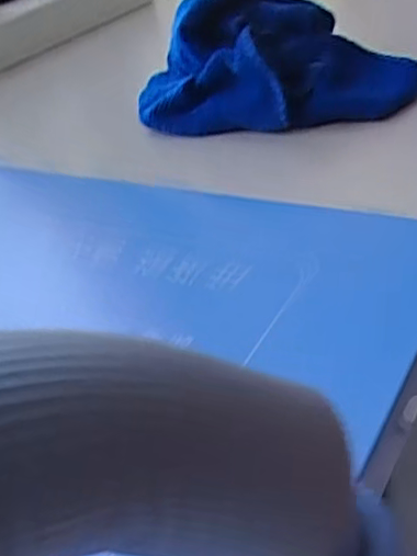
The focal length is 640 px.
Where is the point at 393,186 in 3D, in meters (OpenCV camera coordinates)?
(0.182, -0.088, 0.627)

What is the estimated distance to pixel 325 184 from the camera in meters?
0.611

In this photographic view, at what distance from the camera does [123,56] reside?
0.565 metres

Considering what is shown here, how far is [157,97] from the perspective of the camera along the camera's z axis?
1.198 ft

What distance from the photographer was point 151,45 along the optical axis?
0.581 metres

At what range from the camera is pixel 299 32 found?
342mm

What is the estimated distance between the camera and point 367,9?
504mm

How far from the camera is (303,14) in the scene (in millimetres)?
344

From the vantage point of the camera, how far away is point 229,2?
1.126ft

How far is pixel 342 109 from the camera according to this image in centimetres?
33.0
